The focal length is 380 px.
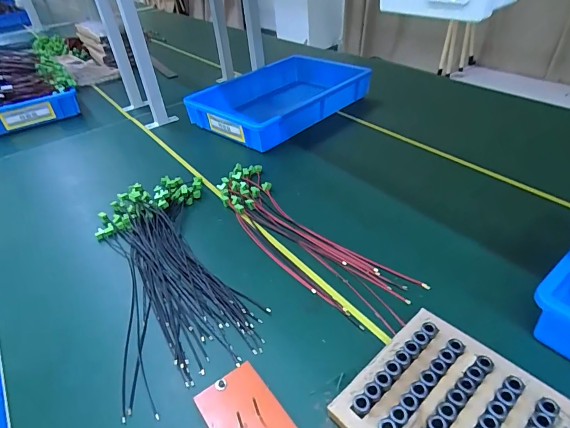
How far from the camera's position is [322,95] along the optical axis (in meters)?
0.890

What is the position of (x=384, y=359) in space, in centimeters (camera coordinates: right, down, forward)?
(11.0, 16.0, 41.5)

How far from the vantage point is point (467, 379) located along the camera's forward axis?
38.4 centimetres

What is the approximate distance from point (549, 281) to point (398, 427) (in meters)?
0.231

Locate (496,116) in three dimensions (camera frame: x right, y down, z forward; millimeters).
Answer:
(608, -279, 1085)

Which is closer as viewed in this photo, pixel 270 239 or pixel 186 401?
pixel 186 401

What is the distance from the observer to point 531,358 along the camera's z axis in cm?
44.4

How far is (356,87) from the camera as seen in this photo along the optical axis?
0.998m

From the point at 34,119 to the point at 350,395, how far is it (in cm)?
100.6

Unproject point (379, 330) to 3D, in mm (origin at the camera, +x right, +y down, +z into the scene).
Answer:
(117, 145, 470)

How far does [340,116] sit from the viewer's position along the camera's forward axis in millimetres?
952

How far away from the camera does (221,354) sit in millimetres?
459

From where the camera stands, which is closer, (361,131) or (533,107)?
(361,131)

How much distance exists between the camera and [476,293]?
49.4 cm

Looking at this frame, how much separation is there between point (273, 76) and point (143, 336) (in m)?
0.816

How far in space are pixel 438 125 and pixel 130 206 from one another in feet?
2.968

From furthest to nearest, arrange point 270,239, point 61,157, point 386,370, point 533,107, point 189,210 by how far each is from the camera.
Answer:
point 533,107 > point 61,157 > point 189,210 > point 270,239 > point 386,370

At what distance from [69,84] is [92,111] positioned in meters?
0.110

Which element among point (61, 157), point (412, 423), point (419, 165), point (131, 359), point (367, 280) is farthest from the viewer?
point (61, 157)

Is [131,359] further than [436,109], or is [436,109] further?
[436,109]

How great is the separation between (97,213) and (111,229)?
0.227 ft

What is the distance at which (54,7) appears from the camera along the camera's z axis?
1941mm

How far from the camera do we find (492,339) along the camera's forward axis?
469 millimetres
